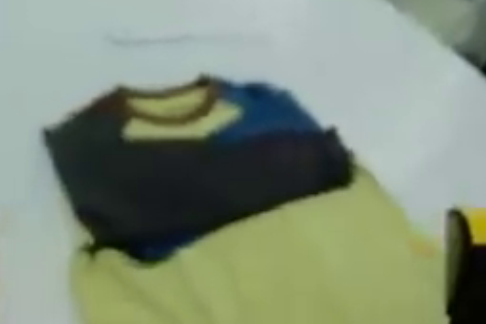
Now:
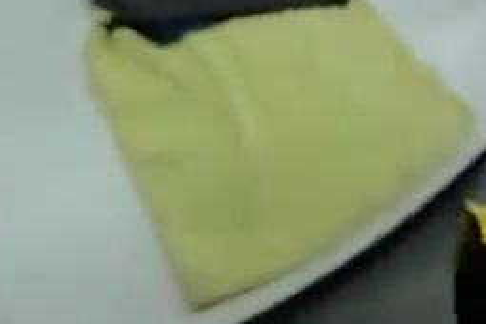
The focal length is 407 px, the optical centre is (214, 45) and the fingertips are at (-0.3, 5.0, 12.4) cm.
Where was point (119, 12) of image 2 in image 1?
[102, 231]
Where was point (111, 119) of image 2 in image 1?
out of view
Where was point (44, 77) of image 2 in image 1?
[28, 303]
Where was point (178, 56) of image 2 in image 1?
[167, 279]
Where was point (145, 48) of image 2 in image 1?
[132, 271]
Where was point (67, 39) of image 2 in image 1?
[50, 259]
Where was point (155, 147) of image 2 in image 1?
out of view
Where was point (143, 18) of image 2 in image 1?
[129, 235]
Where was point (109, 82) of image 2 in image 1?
[96, 314]
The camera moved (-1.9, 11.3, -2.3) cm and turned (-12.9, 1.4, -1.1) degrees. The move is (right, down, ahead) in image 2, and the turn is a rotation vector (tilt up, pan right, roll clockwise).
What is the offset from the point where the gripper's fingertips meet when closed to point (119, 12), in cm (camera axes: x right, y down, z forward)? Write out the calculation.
Same point in image 1: (102, 231)
Lens distortion: too large to triangulate
Depth by eye ≈ 36.0 cm
Right of the camera ≈ -8.7 cm
Down from the camera ≈ -3.0 cm
From the fingertips = (right, down, depth) - fingertips = (-8.7, -3.0, 36.0) - (-0.3, 5.0, 12.4) = (-8.4, -8.0, 23.6) cm
Would the fingertips close on that exact spot? no
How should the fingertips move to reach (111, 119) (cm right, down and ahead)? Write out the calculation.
Same point in image 1: out of view, so can't triangulate
Depth by eye ≈ 29.2 cm
Right of the camera ≈ -7.7 cm
Down from the camera ≈ 5.5 cm
From the fingertips = (right, down, depth) - fingertips = (-7.7, 5.5, 29.2) - (-0.3, 5.0, 12.4) = (-7.4, 0.5, 16.8) cm
Would the fingertips close on that exact spot? no
